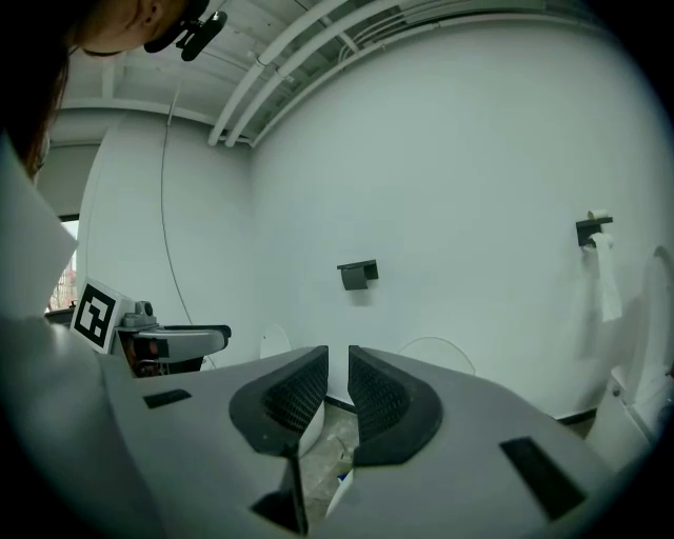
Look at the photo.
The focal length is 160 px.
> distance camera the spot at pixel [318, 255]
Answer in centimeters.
approximately 97.7 centimetres
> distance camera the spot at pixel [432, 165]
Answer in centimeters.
approximately 56.5 centimetres
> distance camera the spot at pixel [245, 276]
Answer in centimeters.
approximately 131.9 centimetres
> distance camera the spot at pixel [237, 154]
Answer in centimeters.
approximately 132.3 centimetres
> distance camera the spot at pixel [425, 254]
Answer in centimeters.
approximately 63.3 centimetres
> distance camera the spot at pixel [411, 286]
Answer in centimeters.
approximately 68.1 centimetres
